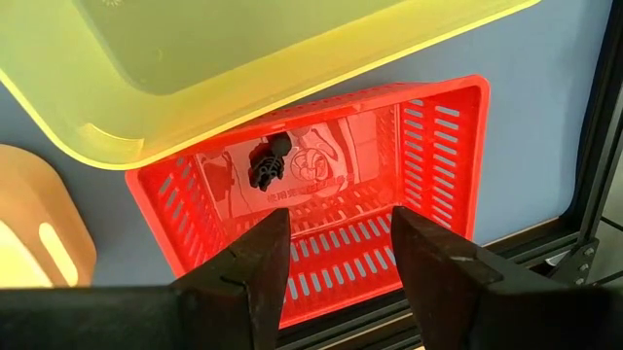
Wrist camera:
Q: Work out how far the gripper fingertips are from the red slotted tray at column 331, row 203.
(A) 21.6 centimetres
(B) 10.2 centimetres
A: B
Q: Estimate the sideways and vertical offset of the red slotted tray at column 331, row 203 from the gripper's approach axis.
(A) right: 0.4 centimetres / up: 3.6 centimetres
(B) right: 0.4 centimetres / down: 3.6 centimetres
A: B
